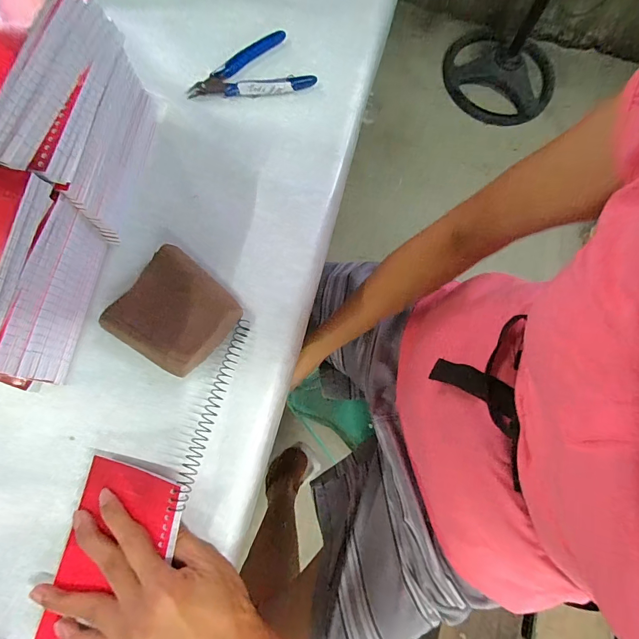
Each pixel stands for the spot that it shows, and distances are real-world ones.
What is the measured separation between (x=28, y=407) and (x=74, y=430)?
4.3 centimetres

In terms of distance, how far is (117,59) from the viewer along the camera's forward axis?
292 millimetres

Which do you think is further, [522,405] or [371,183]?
[371,183]

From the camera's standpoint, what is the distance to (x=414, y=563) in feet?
1.29

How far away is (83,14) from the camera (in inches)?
9.83

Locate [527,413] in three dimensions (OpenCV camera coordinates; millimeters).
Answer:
(156, 71, 281)

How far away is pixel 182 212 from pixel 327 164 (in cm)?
14.8

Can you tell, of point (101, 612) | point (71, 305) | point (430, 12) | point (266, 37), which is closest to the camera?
point (101, 612)

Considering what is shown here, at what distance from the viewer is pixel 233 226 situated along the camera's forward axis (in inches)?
13.83

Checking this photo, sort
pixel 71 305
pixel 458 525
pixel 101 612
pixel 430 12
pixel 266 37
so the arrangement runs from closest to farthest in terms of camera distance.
pixel 101 612
pixel 71 305
pixel 458 525
pixel 266 37
pixel 430 12

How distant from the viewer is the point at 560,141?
0.899 ft

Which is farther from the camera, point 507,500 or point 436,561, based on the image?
point 436,561

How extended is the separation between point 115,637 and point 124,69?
419 millimetres

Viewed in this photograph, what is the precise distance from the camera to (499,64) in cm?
148.1

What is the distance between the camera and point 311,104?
0.39m

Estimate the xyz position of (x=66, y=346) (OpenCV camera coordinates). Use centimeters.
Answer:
(-20.8, 2.3, 30.7)

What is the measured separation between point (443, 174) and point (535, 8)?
667mm

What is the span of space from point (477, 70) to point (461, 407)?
159.5cm

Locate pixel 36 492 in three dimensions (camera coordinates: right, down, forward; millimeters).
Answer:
(-222, 136, 293)

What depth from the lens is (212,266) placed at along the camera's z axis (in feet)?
1.12

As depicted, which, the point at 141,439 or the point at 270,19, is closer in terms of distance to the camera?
the point at 141,439

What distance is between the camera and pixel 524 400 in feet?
0.94

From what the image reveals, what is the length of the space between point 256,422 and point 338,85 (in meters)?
0.35
